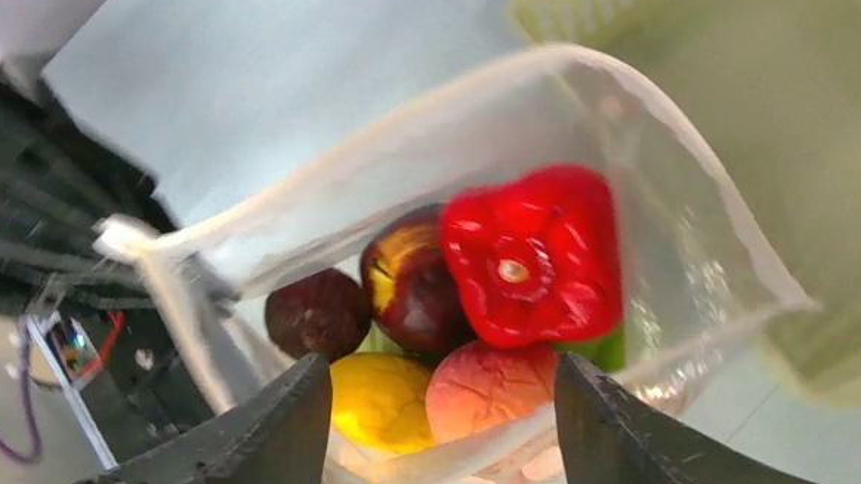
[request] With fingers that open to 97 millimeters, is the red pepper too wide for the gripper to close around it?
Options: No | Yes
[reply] No
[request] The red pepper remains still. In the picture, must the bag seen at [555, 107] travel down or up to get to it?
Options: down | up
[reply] down
